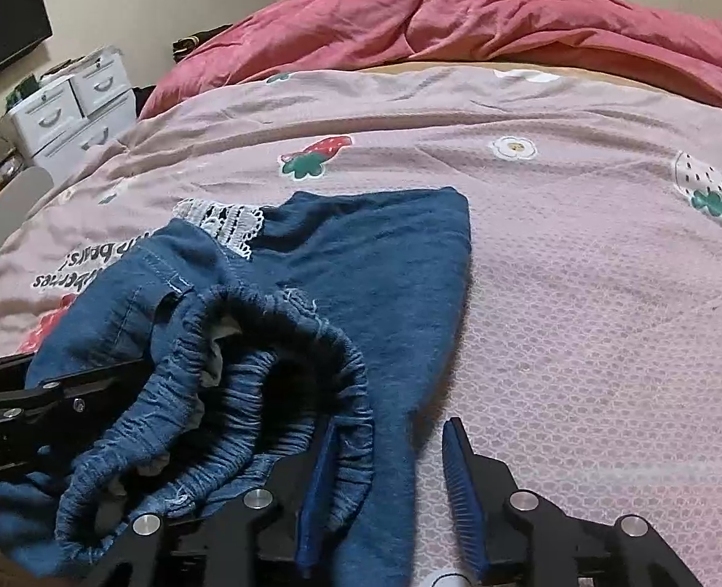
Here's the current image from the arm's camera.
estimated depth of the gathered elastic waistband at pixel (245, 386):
10.6 centimeters
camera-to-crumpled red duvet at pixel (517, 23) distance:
47.0 centimeters
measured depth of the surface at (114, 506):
8.6 centimeters
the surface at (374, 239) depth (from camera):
17.0 centimeters
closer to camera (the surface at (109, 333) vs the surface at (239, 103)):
the surface at (109, 333)
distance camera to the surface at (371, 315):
14.4 centimeters
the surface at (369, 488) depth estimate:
10.0 centimeters
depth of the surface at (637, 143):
21.5 centimeters
